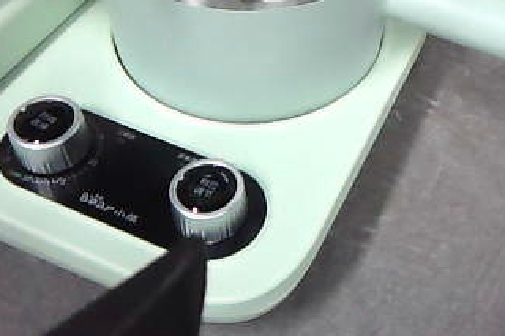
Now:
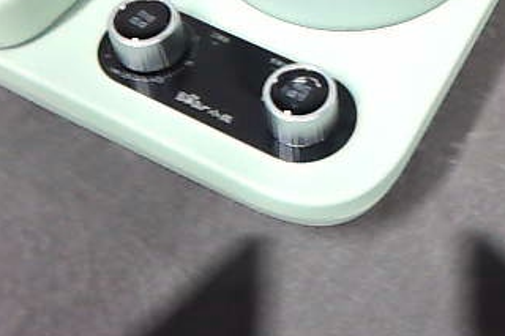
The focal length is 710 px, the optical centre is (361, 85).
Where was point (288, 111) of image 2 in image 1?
[195, 208]
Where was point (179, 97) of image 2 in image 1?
[82, 198]
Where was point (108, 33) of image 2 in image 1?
[7, 136]
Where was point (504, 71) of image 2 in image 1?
[411, 153]
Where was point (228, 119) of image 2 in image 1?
[133, 218]
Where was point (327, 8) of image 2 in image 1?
[235, 101]
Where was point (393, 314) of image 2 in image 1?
out of view
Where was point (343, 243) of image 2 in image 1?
out of view
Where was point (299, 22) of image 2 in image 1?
[207, 116]
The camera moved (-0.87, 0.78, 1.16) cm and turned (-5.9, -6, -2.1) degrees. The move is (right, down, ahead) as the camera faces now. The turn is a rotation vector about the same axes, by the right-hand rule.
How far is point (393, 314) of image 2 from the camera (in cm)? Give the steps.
Match in image 1: out of view, so can't triangulate
Estimated depth ≈ 33.7 cm
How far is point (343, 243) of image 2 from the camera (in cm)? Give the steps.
Match in image 1: out of view, so can't triangulate
Estimated depth ≈ 35.8 cm
